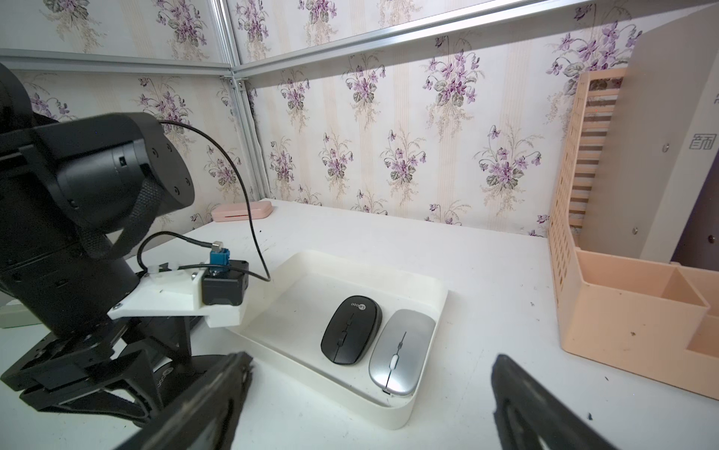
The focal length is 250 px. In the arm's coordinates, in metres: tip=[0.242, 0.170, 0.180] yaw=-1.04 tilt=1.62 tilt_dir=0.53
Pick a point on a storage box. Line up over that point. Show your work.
Storage box: pixel (350, 405)
Where the gripper would land: below the picture
Error right in the picture: about -0.027 m
Error up in the picture: about 0.091 m
Picture right, in the arm's axes = (cos(yaw), sin(yaw)) = (cos(-1.04), sin(-1.04)) = (0.506, -0.862)
Picture up, in the arm's axes = (-sin(yaw), cos(yaw)) = (0.862, 0.506)
Move = error right * picture right + error up * picture up = -0.027 * (0.506, -0.862) + 0.091 * (0.862, 0.506) = (0.065, 0.069) m
Target = tip + move = (0.242, 0.170) + (0.065, 0.069) = (0.307, 0.239) m
Length of the move = sqrt(0.065^2 + 0.069^2) = 0.095 m
Lined up before moving (within 0.02 m)? 0.095 >= 0.02, so no
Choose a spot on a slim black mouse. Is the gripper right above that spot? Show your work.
Slim black mouse: pixel (351, 329)
Where the gripper would land: below the picture
Error right in the picture: about -0.028 m
Error up in the picture: about 0.171 m
Picture right, in the arm's axes = (cos(yaw), sin(yaw)) = (cos(-1.04), sin(-1.04)) = (0.506, -0.862)
Picture up, in the arm's axes = (-sin(yaw), cos(yaw)) = (0.862, 0.506)
Move = error right * picture right + error up * picture up = -0.028 * (0.506, -0.862) + 0.171 * (0.862, 0.506) = (0.133, 0.111) m
Target = tip + move = (0.242, 0.170) + (0.133, 0.111) = (0.375, 0.281) m
Length of the move = sqrt(0.133^2 + 0.111^2) = 0.173 m
Lined up (within 0.02 m)? 0.173 >= 0.02, so no
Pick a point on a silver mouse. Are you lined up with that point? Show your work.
Silver mouse: pixel (401, 351)
Where the gripper would land: below the picture
Error right in the picture: about 0.028 m
Error up in the picture: about 0.143 m
Picture right, in the arm's axes = (cos(yaw), sin(yaw)) = (cos(-1.04), sin(-1.04)) = (0.506, -0.862)
Picture up, in the arm's axes = (-sin(yaw), cos(yaw)) = (0.862, 0.506)
Move = error right * picture right + error up * picture up = 0.028 * (0.506, -0.862) + 0.143 * (0.862, 0.506) = (0.137, 0.048) m
Target = tip + move = (0.242, 0.170) + (0.137, 0.048) = (0.379, 0.218) m
Length of the move = sqrt(0.137^2 + 0.048^2) = 0.145 m
Lined up (within 0.02 m)? 0.145 >= 0.02, so no
